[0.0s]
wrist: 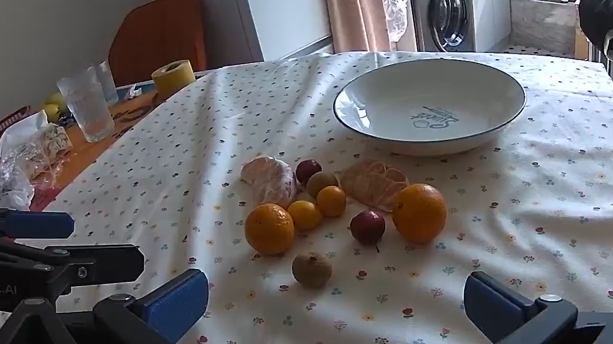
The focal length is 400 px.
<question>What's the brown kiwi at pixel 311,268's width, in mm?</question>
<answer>28 mm</answer>
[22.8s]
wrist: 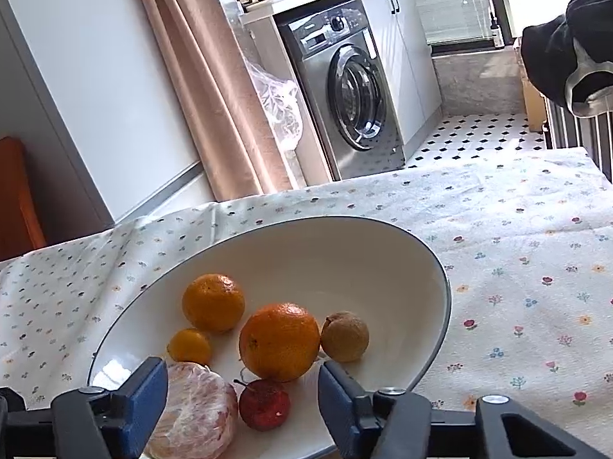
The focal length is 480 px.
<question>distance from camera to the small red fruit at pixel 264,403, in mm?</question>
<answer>224 mm</answer>
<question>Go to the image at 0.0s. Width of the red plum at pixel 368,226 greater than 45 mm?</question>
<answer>no</answer>
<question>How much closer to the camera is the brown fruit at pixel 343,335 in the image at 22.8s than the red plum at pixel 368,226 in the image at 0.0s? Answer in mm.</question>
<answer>59 mm</answer>
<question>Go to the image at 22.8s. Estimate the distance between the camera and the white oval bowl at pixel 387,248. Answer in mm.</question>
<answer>280 mm</answer>
